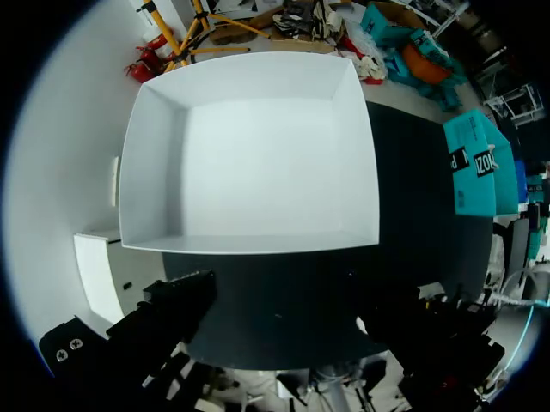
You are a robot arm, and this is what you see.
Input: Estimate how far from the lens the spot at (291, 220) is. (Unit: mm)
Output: The spot at (291, 220) sits about 343 mm away.
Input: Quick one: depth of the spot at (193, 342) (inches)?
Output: Maybe 13.7 in.
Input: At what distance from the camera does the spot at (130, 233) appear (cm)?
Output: Somewhere near 22.6 cm.
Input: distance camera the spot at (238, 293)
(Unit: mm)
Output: 345 mm from the camera.
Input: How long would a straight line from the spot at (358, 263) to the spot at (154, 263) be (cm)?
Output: Just about 102.7 cm.
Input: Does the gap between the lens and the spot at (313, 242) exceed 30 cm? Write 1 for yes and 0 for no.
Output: 0
